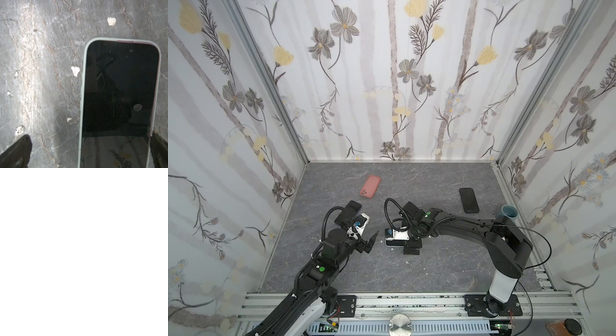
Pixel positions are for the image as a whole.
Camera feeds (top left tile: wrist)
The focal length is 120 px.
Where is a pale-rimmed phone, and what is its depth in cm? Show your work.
Position in the image: (119, 89)
Opposite edges: (80, 109), (155, 114)
Size in the image = √((155 - 80)² + (114 - 109)²) = 75 px
Real size ≈ 7.6 cm
Distance = focal length × real size / size in the image = 120 × 7.6 / 75 = 12.2 cm
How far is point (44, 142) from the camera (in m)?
0.128
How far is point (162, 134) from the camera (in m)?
0.137
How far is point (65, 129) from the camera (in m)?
0.129
